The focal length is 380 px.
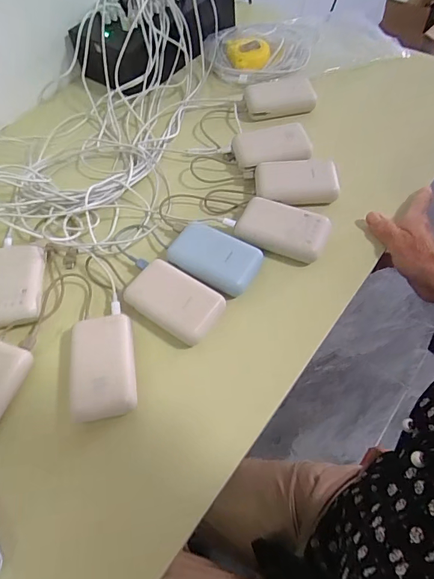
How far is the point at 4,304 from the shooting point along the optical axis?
420 millimetres

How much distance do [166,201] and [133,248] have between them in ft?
0.272

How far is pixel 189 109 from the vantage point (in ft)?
1.971

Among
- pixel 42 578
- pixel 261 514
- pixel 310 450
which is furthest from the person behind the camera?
pixel 310 450

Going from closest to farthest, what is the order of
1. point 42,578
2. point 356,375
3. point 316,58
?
point 42,578 < point 316,58 < point 356,375

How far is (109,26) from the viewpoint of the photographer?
623 mm

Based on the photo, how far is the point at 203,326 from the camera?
39.3 centimetres

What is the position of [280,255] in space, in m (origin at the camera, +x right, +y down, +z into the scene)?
(0.074, -0.040, 0.449)

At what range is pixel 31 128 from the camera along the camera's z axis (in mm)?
612

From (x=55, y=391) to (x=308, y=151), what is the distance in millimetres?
426

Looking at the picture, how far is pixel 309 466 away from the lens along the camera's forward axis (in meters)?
0.575

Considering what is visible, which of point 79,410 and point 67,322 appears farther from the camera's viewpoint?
point 67,322

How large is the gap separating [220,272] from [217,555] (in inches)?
18.16

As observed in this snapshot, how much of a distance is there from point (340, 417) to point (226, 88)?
0.904 meters

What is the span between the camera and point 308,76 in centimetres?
61.8

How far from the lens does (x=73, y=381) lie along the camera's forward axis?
0.364m

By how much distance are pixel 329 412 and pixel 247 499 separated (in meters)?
0.615

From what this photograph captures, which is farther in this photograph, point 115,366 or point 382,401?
point 382,401

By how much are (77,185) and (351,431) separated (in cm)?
94.4

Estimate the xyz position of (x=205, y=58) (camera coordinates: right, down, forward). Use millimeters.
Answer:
(-19, -399, 661)

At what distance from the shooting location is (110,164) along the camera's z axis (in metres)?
0.567

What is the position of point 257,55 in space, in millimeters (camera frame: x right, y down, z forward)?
(67, -384, 629)

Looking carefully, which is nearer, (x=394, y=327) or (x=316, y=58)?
(x=316, y=58)
